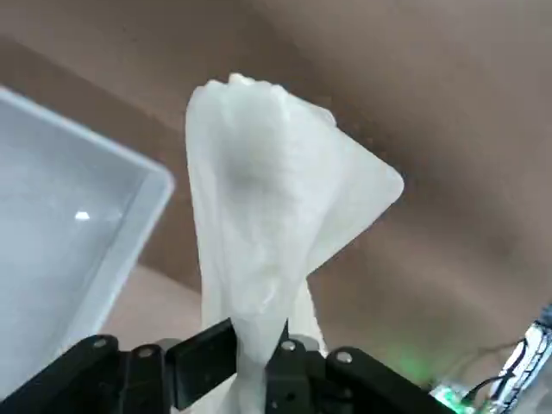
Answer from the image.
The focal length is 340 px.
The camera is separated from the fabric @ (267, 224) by 13.5cm.
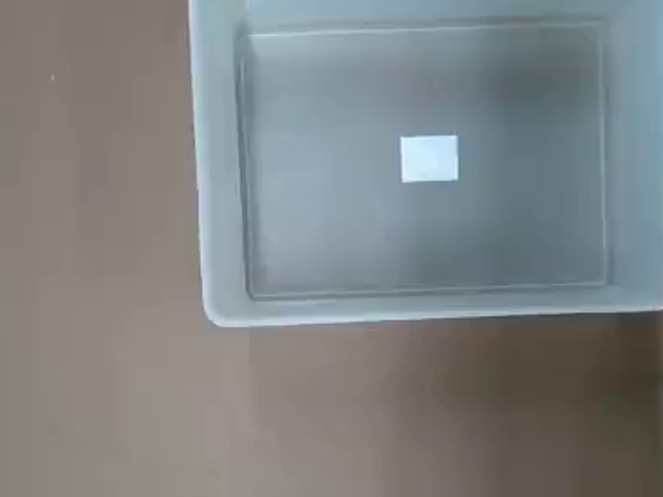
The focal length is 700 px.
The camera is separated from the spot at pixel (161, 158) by 58.0cm.
